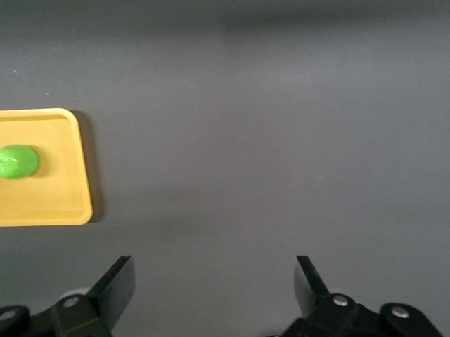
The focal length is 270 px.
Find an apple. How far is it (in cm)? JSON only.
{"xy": [17, 161], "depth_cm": 56.8}
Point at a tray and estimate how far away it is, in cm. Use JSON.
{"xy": [57, 197], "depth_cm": 63.8}
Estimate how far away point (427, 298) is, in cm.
65.3
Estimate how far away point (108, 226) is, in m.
0.650
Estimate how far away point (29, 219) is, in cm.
63.7
